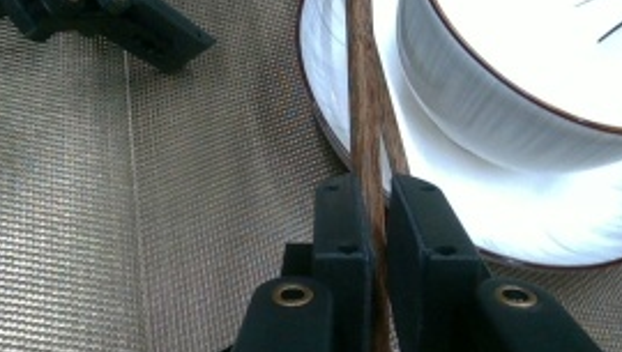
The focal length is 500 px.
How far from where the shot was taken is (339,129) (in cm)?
18.1

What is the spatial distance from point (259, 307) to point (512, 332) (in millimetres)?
34

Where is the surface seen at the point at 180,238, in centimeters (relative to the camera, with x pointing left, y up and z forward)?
(4.6, -2.2, 18.0)

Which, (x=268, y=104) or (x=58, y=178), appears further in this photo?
(x=268, y=104)

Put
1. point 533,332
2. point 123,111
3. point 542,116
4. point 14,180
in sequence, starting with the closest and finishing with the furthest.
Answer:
1. point 533,332
2. point 542,116
3. point 14,180
4. point 123,111

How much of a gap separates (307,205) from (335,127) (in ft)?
0.114

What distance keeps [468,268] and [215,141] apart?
0.475ft

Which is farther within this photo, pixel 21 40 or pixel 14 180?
pixel 21 40

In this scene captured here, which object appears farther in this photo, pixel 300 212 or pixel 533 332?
pixel 300 212

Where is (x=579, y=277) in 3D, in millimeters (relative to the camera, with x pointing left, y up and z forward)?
(-113, -43, 206)

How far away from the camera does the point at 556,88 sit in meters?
0.194

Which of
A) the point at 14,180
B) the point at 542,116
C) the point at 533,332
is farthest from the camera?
the point at 14,180

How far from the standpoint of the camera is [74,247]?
17.0 cm

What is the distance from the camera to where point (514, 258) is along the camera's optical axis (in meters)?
0.169

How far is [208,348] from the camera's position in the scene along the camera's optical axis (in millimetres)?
163

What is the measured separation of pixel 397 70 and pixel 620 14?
89 mm

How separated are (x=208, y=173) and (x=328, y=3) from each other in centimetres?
8.8

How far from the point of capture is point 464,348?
0.075 metres

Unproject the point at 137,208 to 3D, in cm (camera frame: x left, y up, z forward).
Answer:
(6.3, -1.2, 18.2)

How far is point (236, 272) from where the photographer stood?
177mm

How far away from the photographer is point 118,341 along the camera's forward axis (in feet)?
0.520

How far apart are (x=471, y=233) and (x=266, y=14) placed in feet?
0.459

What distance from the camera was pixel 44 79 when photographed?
0.201m
